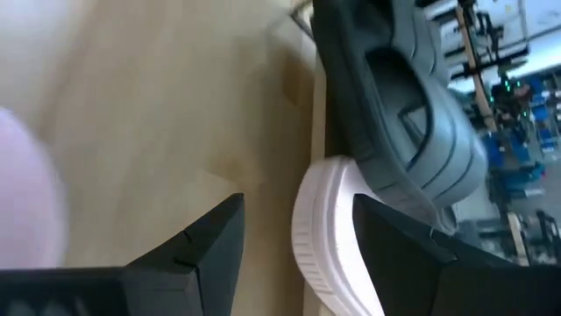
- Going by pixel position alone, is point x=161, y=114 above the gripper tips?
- Yes.
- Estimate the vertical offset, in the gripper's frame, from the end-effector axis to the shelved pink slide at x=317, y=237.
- Down: 3.6 centimetres.
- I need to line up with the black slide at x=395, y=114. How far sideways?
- Right: 6.4 centimetres.
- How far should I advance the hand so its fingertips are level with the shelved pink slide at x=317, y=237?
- 2.8 centimetres.
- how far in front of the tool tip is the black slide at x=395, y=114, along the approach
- 8.4 centimetres.
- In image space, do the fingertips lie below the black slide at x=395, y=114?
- Yes.
